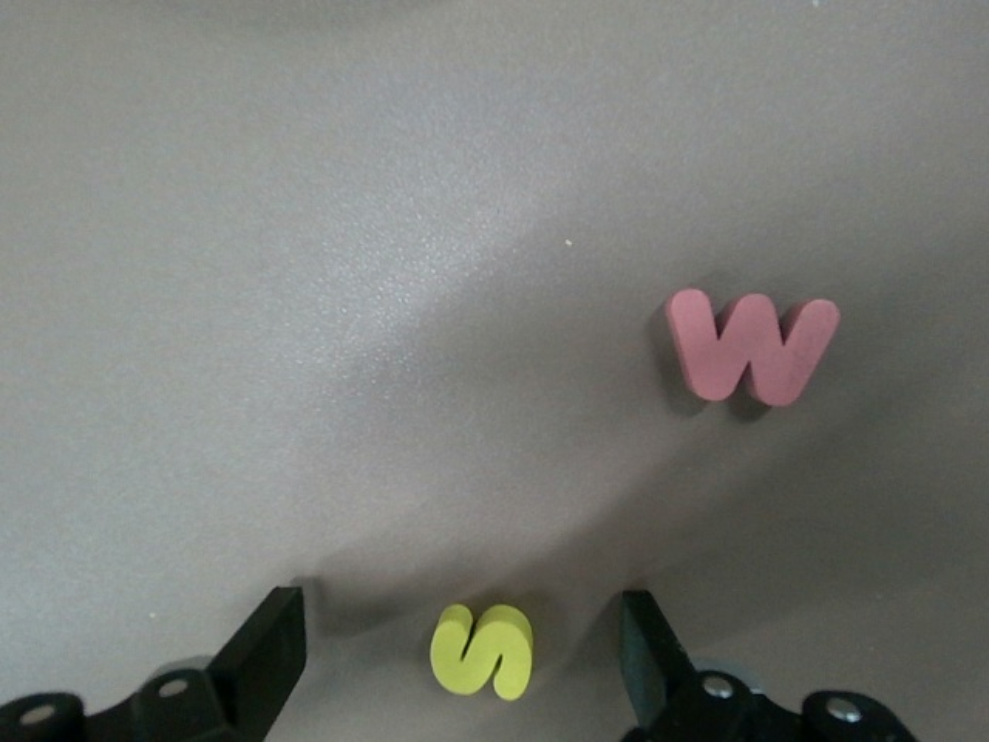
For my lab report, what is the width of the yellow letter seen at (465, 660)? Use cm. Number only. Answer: 2.4
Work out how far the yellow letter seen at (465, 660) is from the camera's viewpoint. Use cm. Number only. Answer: 14.4
